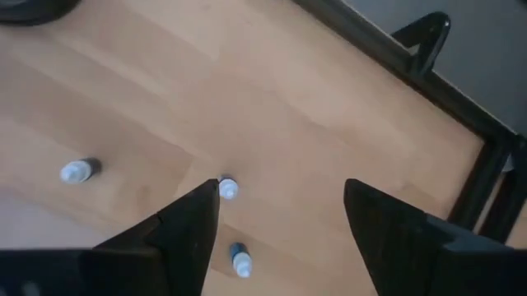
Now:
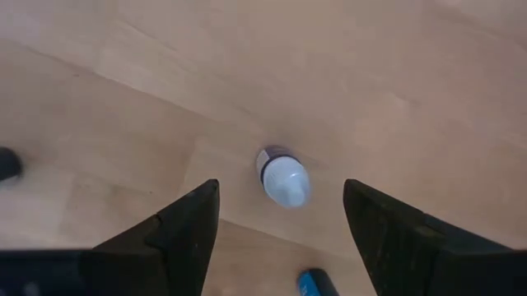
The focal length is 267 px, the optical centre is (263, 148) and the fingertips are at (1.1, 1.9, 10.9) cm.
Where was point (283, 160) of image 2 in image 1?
[229, 179]
